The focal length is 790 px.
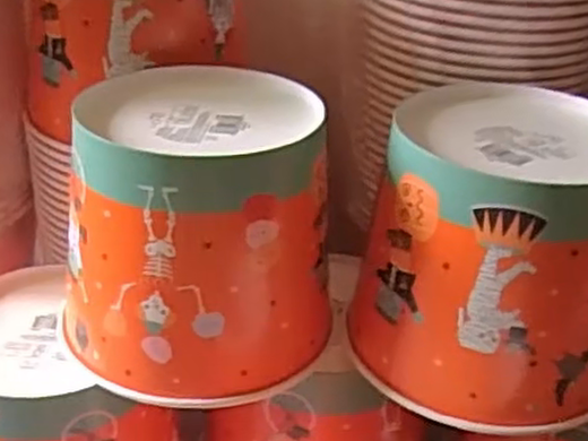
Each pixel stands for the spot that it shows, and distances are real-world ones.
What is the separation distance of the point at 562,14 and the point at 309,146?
189mm

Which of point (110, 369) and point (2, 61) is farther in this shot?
point (2, 61)

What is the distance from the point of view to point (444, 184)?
0.375 metres

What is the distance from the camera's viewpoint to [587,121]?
43.1 centimetres

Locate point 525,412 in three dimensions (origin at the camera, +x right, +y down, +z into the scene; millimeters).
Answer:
(120, 99, 408)

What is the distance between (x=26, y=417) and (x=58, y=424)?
0.056ft

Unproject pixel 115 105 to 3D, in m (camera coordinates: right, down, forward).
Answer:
(-0.099, -0.064, 0.436)

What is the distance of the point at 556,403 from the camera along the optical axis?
15.92 inches

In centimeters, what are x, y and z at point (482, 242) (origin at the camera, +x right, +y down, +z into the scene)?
(8.9, 1.0, 37.0)

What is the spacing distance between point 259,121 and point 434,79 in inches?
5.36

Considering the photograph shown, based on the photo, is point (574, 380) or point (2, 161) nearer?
point (574, 380)

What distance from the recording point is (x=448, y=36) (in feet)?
1.584

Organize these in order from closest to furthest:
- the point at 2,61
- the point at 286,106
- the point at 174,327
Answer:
the point at 174,327
the point at 286,106
the point at 2,61

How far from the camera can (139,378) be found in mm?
410

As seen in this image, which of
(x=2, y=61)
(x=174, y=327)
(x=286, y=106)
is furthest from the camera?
(x=2, y=61)

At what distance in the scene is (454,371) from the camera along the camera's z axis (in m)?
0.401

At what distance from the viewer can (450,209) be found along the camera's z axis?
0.375 m

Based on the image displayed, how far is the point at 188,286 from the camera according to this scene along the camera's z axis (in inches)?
15.17

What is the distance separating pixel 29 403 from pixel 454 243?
238 mm

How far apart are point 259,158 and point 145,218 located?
6.4 cm

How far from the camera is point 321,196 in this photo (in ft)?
1.367

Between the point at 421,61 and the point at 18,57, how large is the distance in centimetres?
27.3
